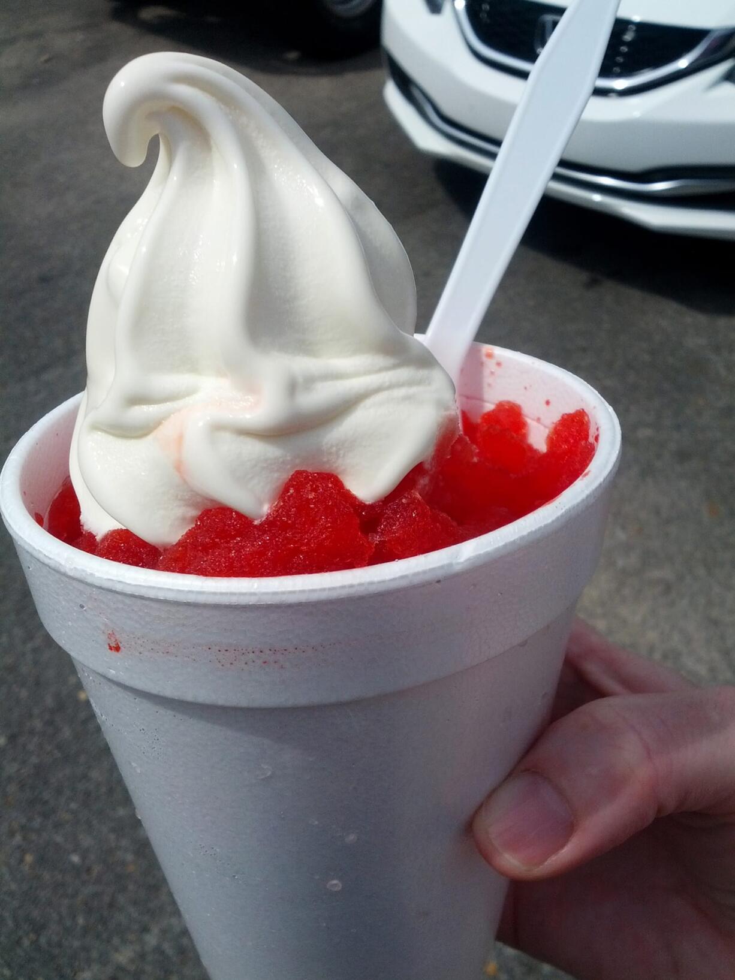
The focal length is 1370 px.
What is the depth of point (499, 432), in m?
0.253
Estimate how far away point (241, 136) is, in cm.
23.7
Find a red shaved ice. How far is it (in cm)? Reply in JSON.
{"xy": [352, 523], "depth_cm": 21.3}
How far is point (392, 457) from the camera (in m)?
0.225
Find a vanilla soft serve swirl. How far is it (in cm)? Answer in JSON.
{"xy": [243, 316], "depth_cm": 22.3}
